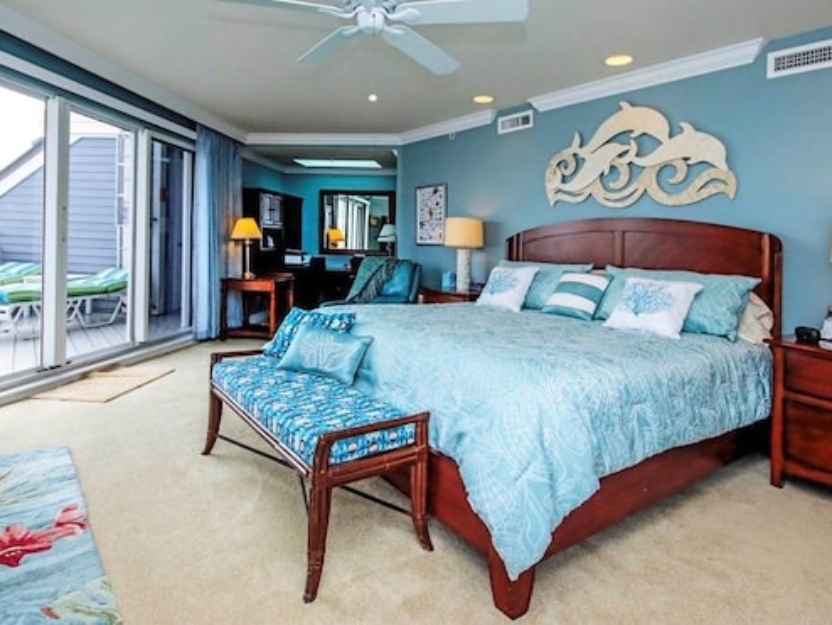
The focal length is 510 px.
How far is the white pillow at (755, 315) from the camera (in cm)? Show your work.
Endpoints: (754, 293), (754, 344)
Real span ~ 29.7 cm
Span in the image = 344 - 293 = 51 px
Distance from the camera = focal length * real span / span in the image = 510 * 29.7 / 51 = 297.0 cm
